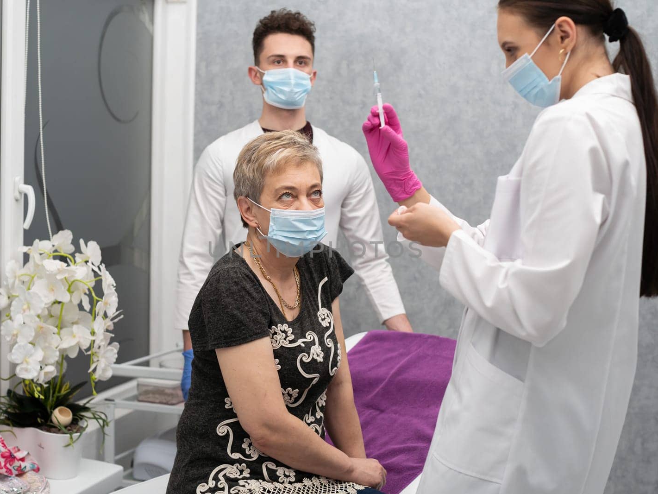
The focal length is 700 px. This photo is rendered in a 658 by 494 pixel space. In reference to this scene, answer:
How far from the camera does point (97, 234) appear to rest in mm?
2784

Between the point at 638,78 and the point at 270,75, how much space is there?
1.51 meters

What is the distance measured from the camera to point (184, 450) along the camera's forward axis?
144 centimetres

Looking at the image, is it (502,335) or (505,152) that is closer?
(502,335)

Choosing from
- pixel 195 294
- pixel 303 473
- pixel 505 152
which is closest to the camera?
pixel 303 473

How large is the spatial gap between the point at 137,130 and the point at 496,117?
5.18 ft

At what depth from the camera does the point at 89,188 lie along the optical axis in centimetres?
272

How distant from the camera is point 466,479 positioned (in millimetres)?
1212

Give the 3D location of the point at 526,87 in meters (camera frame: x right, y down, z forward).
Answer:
(0.37, -0.30, 1.30)

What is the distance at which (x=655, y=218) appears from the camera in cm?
122

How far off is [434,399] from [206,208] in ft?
3.50

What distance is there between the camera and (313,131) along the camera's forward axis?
2658 millimetres

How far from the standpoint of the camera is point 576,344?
1.17m

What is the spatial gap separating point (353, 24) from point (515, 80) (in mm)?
1843

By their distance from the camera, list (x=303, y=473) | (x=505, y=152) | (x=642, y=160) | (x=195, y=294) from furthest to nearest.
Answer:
(x=505, y=152) > (x=195, y=294) > (x=303, y=473) > (x=642, y=160)

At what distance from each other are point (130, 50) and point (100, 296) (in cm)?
108

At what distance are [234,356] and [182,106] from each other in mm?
2074

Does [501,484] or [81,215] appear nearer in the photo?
[501,484]

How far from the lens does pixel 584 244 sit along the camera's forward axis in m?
1.05

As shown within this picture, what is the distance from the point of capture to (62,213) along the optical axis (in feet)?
8.36

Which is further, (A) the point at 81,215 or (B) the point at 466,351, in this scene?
(A) the point at 81,215

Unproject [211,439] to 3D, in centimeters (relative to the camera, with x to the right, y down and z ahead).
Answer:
(-24, 39, 141)

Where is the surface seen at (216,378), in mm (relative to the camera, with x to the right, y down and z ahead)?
(-232, 272, 1436)
